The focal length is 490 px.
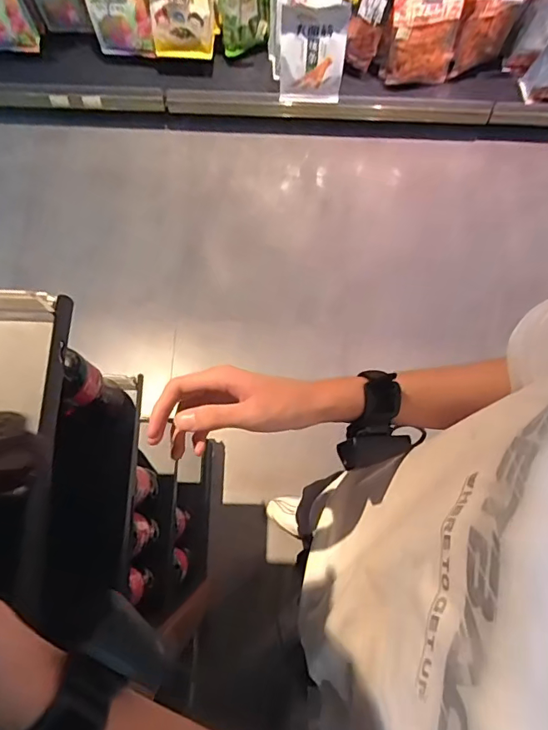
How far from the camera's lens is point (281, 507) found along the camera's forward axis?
59.54 inches

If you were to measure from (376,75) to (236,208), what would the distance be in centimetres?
67.7

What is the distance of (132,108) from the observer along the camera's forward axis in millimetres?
1874

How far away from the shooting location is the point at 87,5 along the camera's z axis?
169.5 cm

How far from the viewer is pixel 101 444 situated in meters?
0.706

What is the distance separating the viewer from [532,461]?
0.276 m

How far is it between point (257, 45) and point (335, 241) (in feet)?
2.417

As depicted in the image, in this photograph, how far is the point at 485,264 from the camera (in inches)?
79.35

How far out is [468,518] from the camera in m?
0.287

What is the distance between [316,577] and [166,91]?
1823 mm

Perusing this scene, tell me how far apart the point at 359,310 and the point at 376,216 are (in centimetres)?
36.7

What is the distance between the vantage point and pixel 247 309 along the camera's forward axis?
1952mm

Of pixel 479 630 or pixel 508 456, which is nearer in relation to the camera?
pixel 479 630

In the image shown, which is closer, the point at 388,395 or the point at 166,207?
the point at 388,395

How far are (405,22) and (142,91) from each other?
36.12 inches

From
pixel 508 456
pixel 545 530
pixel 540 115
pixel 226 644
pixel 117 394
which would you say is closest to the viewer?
pixel 545 530

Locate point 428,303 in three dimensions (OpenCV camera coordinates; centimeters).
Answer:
(63.9, -24.5, 203.7)

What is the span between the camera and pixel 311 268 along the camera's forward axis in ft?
6.423

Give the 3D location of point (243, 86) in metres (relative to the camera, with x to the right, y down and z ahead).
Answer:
(-0.106, -0.980, 1.813)

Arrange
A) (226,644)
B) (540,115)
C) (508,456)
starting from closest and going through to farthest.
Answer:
(508,456)
(226,644)
(540,115)

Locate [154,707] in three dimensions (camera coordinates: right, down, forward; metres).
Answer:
(-0.080, 0.231, 0.316)

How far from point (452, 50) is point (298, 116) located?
56.3cm

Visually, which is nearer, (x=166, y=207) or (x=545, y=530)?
(x=545, y=530)
